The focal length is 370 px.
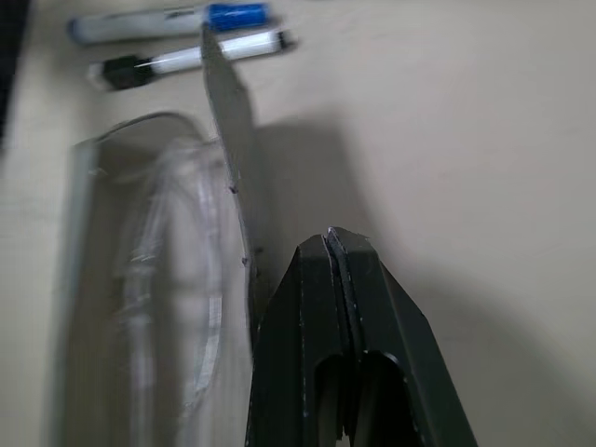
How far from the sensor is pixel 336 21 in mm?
174

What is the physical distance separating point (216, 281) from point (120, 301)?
0.034 m

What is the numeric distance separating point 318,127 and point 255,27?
7.8cm

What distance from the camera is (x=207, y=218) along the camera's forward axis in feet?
0.467

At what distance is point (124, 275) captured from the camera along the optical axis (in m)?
0.133

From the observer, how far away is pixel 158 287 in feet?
0.437

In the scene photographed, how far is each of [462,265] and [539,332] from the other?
0.028 metres

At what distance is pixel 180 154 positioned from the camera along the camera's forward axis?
16.1 centimetres

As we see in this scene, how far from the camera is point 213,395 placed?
0.117 m

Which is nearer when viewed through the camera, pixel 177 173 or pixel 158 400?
pixel 158 400

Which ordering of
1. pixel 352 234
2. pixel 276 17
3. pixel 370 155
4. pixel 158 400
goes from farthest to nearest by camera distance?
pixel 276 17
pixel 370 155
pixel 158 400
pixel 352 234

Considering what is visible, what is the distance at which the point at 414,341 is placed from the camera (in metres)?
0.060

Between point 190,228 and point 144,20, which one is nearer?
point 190,228

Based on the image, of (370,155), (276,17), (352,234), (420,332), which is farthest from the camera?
(276,17)

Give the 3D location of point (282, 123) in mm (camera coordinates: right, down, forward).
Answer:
(-4, -43, 158)

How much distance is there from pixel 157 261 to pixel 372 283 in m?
0.094

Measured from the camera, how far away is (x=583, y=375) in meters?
0.098

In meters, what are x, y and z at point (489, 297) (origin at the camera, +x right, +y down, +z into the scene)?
(0.060, 0.023, 0.111)

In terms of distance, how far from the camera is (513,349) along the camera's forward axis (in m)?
0.104

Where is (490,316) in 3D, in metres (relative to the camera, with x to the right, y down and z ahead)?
(0.059, 0.028, 0.109)

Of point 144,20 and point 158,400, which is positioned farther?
point 144,20

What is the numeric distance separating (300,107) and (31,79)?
0.181 metres
